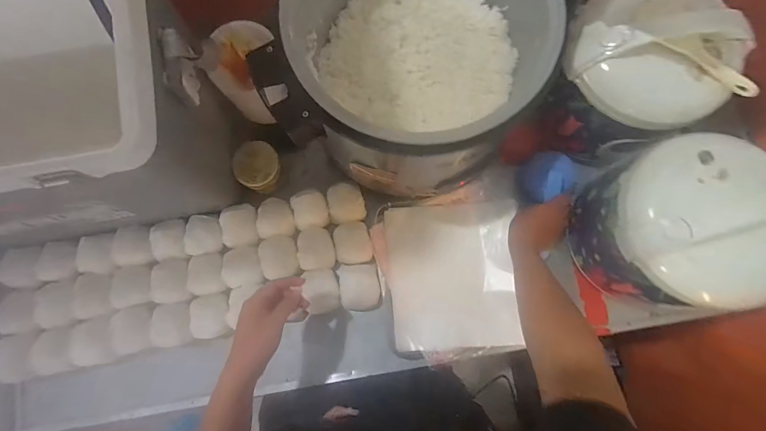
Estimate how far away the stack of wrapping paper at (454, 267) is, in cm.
68.4
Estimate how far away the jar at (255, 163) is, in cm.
69.4
